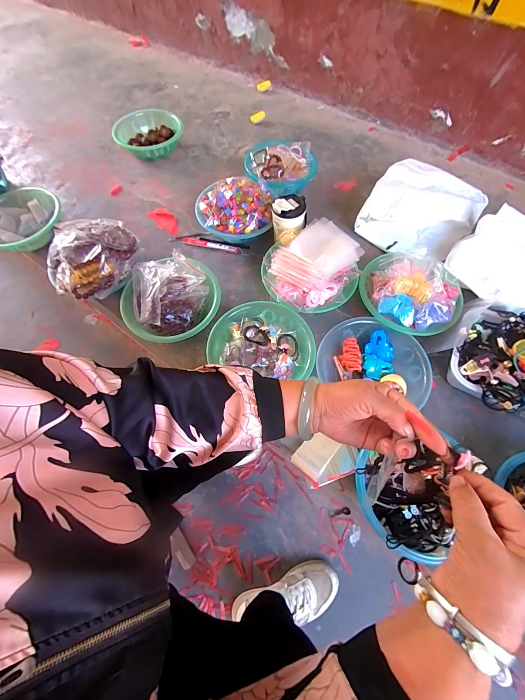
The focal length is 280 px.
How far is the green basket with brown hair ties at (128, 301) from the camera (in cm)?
69.5
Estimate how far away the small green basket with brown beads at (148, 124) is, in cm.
100.1
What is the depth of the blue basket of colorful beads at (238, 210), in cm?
80.1
